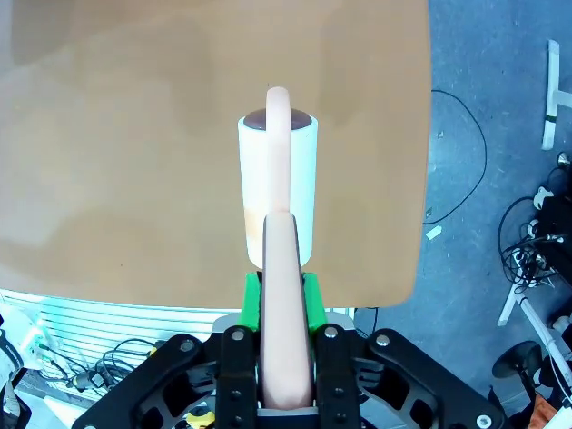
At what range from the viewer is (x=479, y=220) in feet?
4.33

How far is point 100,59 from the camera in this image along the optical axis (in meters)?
0.37

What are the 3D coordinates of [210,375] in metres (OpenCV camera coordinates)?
(-0.028, 0.060, 0.111)

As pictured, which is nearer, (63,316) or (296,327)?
(296,327)

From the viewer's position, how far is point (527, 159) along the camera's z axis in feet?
3.88

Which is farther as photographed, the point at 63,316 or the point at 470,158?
the point at 470,158

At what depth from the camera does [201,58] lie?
1.200ft

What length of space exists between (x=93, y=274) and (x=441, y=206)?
51.21 inches

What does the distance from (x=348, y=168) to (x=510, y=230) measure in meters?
1.37

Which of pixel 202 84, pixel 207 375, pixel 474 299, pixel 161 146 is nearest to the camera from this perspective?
pixel 207 375

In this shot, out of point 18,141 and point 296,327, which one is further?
point 18,141

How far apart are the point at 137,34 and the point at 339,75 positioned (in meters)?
0.27

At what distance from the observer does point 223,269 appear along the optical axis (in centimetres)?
48.4

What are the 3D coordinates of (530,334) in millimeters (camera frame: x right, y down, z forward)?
(1591, 776, 1609)

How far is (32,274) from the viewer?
0.53 meters

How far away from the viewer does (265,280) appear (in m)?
0.15

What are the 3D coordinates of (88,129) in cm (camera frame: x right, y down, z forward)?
(-28.8, -12.5, 40.9)

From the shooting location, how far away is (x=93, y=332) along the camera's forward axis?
698mm

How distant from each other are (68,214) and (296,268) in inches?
19.09

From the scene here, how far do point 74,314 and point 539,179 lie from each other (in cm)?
184.9

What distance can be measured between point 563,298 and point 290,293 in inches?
88.78

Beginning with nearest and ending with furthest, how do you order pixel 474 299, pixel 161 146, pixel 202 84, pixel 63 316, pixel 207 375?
1. pixel 207 375
2. pixel 202 84
3. pixel 161 146
4. pixel 63 316
5. pixel 474 299

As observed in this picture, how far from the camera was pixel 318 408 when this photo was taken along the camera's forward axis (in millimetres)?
85
